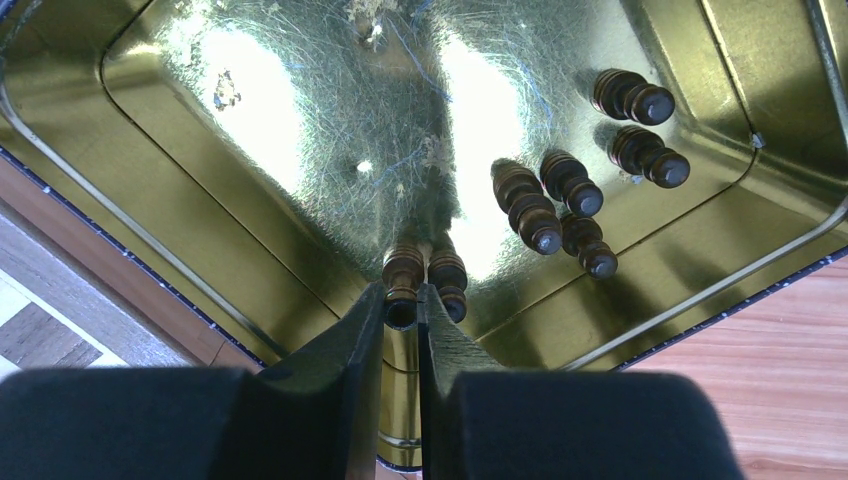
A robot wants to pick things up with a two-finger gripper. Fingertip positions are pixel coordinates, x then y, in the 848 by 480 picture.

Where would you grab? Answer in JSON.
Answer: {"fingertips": [[571, 100], [665, 88]]}

